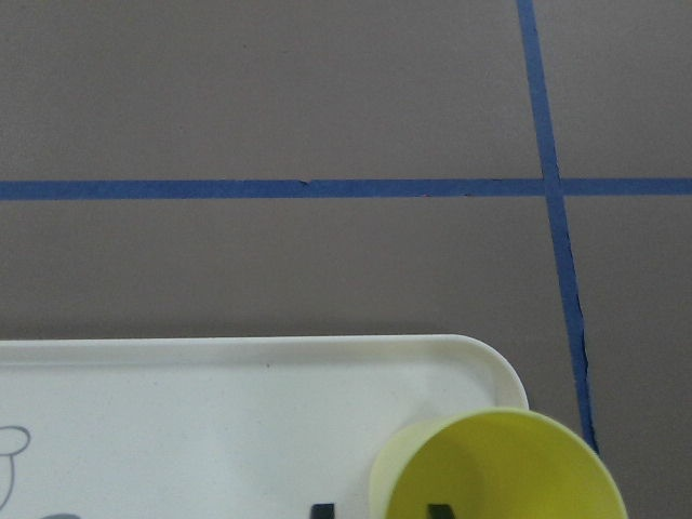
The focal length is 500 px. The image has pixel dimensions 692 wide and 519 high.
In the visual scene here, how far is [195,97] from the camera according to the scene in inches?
10.26

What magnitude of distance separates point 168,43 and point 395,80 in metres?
0.123

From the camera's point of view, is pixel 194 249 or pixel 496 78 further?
pixel 496 78

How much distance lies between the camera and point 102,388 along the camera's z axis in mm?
222

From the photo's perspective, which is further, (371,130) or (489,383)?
(371,130)

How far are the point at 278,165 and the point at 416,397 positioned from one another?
13.3 cm

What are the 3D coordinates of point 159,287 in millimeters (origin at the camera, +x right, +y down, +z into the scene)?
(-88, 11, 236)

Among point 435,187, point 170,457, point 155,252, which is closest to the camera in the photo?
point 170,457

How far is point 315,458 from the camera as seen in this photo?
224 mm

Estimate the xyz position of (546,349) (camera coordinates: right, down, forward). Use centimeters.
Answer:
(9.9, 4.3, 24.8)

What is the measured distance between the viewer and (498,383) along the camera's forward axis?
0.237m

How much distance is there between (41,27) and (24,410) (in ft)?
0.634

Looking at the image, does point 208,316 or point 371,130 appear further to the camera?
point 371,130

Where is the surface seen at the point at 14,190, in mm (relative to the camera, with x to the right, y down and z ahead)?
(-159, -34, 240)

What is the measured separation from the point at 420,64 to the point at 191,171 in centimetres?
13.7

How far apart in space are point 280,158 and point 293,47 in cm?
6.6

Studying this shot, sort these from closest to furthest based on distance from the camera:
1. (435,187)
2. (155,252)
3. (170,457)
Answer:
(170,457), (155,252), (435,187)

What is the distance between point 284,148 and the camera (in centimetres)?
25.9

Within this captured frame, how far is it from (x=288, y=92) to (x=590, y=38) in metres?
0.182

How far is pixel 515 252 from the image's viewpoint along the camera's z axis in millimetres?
259

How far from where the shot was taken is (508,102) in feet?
0.917

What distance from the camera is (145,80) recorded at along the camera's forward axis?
0.854 feet

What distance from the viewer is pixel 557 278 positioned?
258 millimetres
